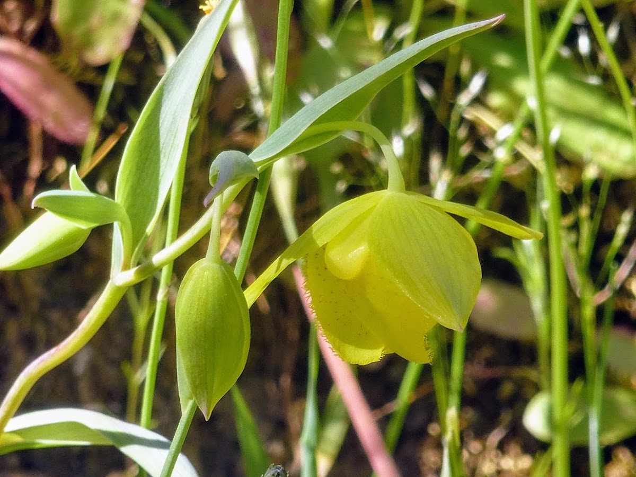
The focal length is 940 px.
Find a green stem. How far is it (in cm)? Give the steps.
Position in the image: (162, 294)
Endpoints: (143, 426), (187, 147)
Apparent size = sqrt((187 - 143)^2 + (426 - 147)^2) = 282 px
True size ≈ 4.5 cm
Distance from the camera = focal length * true size / apparent size = 940 * 4.5 / 282 = 15.0 cm
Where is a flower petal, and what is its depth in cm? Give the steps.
Position in the image: (314, 239)
Endpoints: (245, 294), (386, 191)
Apparent size = sqrt((386 - 245)^2 + (294 - 191)^2) = 175 px
True size ≈ 2.5 cm
Distance from the camera = focal length * true size / apparent size = 940 * 2.5 / 175 = 13.4 cm
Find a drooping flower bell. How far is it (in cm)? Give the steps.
Position in the image: (390, 271)
Endpoints: (248, 302), (538, 233)
Apparent size = sqrt((538 - 248)^2 + (302 - 233)^2) = 298 px
True size ≈ 4.2 cm
Distance from the camera = focal length * true size / apparent size = 940 * 4.2 / 298 = 13.2 cm
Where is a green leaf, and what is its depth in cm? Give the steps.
Position in the image: (354, 94)
Endpoints: (253, 159), (501, 16)
Apparent size = sqrt((501 - 253)^2 + (159 - 16)^2) = 286 px
True size ≈ 3.8 cm
Distance from the camera = focal length * true size / apparent size = 940 * 3.8 / 286 = 12.5 cm
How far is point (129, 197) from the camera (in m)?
0.14
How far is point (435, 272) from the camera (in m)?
0.13
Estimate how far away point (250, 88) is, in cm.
21.7
